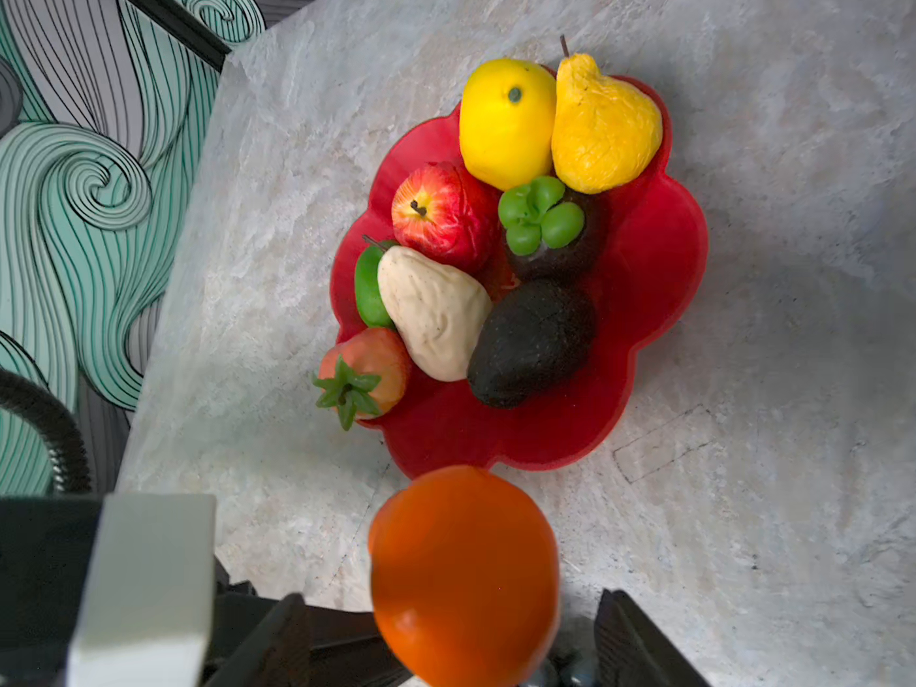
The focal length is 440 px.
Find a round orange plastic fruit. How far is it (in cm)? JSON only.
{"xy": [431, 571], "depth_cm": 10.0}
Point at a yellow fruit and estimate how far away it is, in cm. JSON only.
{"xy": [510, 89], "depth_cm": 22.9}
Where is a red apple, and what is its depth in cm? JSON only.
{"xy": [444, 214], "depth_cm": 27.6}
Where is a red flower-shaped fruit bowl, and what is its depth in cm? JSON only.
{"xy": [441, 429], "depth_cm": 28.5}
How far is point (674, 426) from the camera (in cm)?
24.0
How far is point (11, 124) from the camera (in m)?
0.526
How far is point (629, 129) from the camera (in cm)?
21.0
